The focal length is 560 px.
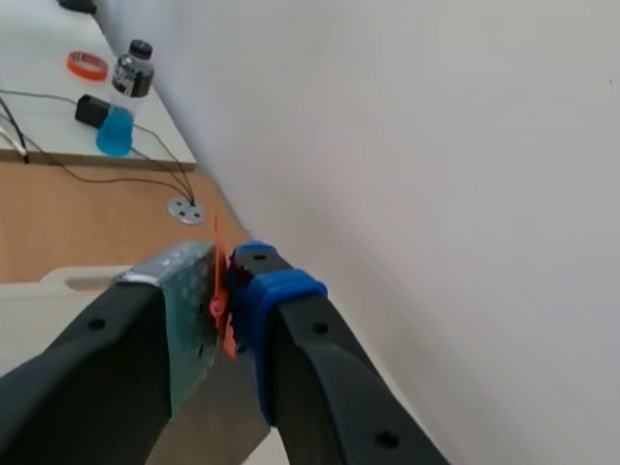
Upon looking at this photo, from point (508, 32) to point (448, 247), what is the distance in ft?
0.880

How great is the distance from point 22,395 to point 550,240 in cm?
64.5

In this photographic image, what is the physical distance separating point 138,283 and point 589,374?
2.031 feet

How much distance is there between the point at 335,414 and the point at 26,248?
33.51 inches

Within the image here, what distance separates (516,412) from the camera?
670 millimetres

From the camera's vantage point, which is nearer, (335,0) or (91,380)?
(91,380)

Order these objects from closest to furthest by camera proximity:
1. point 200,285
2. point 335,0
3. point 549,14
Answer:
point 200,285 < point 549,14 < point 335,0

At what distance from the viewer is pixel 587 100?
0.602 meters

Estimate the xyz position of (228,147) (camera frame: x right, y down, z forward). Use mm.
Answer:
(-164, -170, 1123)

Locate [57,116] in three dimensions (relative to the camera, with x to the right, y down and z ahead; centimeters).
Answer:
(-49.4, -22.8, 107.0)

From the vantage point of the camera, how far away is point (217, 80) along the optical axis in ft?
3.757

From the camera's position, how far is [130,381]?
89 mm

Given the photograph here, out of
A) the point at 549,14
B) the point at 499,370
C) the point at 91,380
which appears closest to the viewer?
the point at 91,380

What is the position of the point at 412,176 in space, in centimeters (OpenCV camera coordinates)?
(14.0, -7.7, 77.8)

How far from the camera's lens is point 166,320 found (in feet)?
0.336

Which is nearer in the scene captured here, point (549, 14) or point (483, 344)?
point (549, 14)

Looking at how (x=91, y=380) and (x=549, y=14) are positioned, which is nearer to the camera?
(x=91, y=380)

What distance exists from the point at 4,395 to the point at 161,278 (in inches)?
1.59

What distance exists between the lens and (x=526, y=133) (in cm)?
65.3

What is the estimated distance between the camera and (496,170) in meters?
0.682

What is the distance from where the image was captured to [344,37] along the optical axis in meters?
0.865

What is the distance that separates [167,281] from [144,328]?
0.043 ft

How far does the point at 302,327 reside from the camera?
9.2cm
